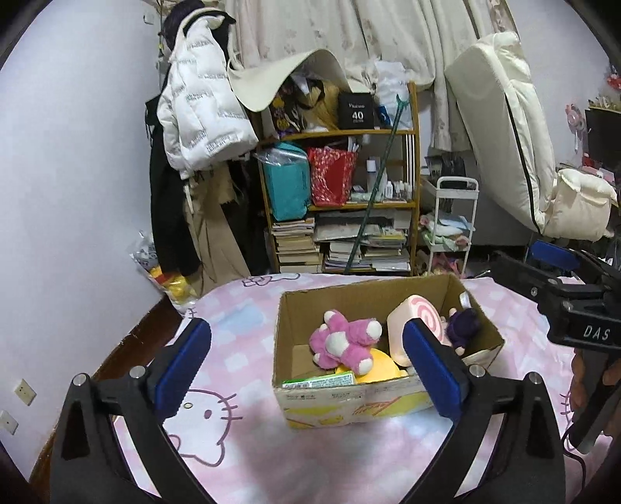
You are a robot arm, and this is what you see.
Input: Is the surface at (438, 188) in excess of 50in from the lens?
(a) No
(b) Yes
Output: a
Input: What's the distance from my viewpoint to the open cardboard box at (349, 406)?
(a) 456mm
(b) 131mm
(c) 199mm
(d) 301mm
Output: c
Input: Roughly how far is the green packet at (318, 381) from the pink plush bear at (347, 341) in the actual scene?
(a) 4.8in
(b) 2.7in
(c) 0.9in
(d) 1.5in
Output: b
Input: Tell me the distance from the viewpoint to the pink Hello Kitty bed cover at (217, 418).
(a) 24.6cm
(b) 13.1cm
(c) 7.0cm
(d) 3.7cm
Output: a
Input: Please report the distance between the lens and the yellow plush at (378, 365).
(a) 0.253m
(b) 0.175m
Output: a
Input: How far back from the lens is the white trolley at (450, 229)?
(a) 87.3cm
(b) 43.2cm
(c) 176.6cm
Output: a
